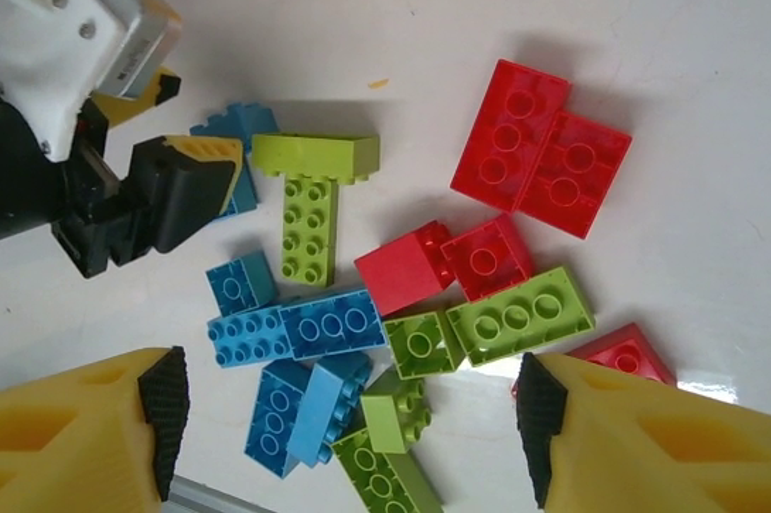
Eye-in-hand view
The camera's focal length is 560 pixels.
Reading the image from left to right, which do you come to first, the green brick at [541, 311] or the blue brick at [340, 375]?
1: the blue brick
2: the green brick
1: the blue brick
Suppose someone pokes the green brick at [541, 311] so it slides left in the picture; does it go away from the centre or toward the centre of the frame?
1: toward the centre
2: away from the centre
1: toward the centre
Which side of the photo, top or bottom, should a crop start from so that the blue brick at [340, 375] disappears before the red lego at [406, 272]?
1: bottom
2: top
1: bottom
Moving your eyes downward from the top of the picture, which do you hit first: the blue brick at [340, 375] or the red lego at [406, 272]?
1: the red lego
2: the blue brick
1: the red lego
